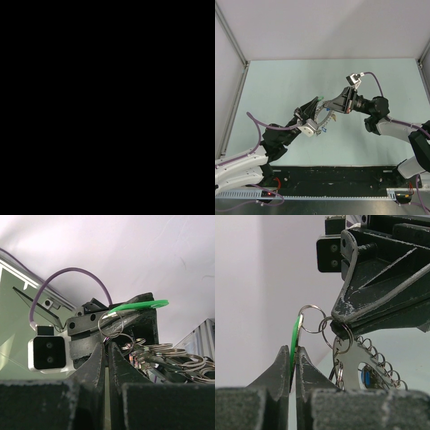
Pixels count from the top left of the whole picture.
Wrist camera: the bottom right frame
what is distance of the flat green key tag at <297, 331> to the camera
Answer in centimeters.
The camera is 14.0 cm from the flat green key tag at <297, 331>.
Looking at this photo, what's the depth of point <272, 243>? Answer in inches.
It's 26.8 in away.
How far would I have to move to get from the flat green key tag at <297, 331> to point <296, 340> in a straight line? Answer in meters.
~0.007 m
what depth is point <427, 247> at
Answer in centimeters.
Approximately 14.5 cm.
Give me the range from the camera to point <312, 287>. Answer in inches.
Depth: 30.0 in.
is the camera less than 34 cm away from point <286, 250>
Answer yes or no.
No.
